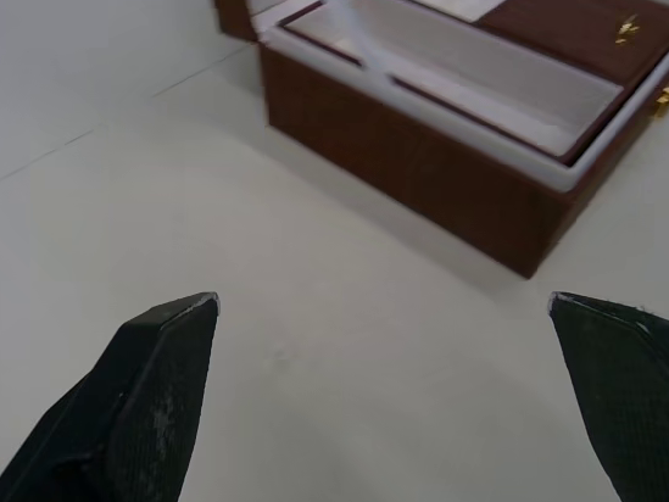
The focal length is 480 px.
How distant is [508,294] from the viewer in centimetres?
20.6

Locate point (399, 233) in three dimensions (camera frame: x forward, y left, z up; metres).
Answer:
(0.230, -0.031, 0.008)

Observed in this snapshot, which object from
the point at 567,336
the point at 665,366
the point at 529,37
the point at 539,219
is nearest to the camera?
the point at 665,366

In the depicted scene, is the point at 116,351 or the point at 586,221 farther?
the point at 586,221

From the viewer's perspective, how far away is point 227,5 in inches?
9.33

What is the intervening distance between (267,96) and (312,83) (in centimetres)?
4.1

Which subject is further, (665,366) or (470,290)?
(470,290)

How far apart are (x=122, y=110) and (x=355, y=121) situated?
15.9cm

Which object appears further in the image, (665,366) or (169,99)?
(169,99)

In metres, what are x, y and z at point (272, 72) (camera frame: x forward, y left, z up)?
(0.249, 0.032, 0.092)

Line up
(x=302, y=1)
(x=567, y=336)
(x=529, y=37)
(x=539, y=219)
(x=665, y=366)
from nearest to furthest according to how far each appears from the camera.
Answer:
1. (x=665, y=366)
2. (x=567, y=336)
3. (x=539, y=219)
4. (x=529, y=37)
5. (x=302, y=1)

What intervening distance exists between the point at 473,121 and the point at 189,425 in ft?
0.509

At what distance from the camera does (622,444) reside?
0.246 feet

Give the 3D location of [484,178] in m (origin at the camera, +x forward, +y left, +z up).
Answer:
(0.193, -0.061, 0.029)

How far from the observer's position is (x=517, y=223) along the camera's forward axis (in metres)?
0.195

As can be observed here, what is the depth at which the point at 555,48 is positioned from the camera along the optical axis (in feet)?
0.717

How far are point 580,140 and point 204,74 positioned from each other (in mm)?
237

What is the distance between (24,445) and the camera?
0.190ft

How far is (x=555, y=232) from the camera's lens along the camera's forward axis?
0.608 feet

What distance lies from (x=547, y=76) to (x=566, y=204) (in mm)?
75

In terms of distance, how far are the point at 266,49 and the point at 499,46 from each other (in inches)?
4.45

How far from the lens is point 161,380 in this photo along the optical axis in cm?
7.1

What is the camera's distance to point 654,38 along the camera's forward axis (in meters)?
0.223
